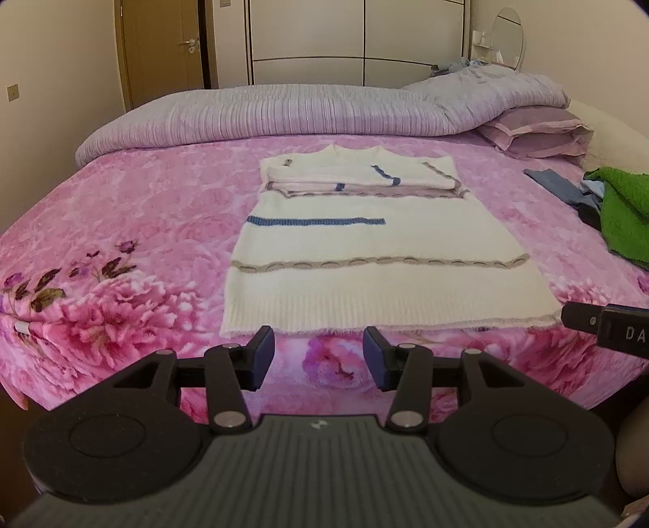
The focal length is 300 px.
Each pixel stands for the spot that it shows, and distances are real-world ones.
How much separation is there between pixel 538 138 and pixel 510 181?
365mm

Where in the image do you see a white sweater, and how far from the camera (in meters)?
[381, 252], 0.399 meters

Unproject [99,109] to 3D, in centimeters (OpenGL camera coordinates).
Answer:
(-131.4, 92.1, -128.7)

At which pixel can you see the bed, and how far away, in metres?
(121, 195), 0.601 metres

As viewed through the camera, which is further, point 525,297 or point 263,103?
point 263,103

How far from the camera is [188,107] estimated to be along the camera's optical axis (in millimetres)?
862

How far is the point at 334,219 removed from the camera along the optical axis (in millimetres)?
469

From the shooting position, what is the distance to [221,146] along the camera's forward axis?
825 mm

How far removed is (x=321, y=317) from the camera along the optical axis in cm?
31.6

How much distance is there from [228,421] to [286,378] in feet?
0.793

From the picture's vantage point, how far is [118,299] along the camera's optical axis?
0.337 metres

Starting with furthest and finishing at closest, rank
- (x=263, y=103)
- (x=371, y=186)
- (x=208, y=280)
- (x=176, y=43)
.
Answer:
1. (x=176, y=43)
2. (x=263, y=103)
3. (x=371, y=186)
4. (x=208, y=280)

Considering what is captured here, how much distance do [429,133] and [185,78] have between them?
157.0cm

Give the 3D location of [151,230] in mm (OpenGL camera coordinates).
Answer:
(-297, 59, -477)

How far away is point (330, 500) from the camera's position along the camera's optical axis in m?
0.040

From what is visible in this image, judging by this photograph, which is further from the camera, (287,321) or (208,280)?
(208,280)

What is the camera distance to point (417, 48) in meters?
1.636

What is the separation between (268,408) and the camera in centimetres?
29.2

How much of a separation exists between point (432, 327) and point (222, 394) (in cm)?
27.9
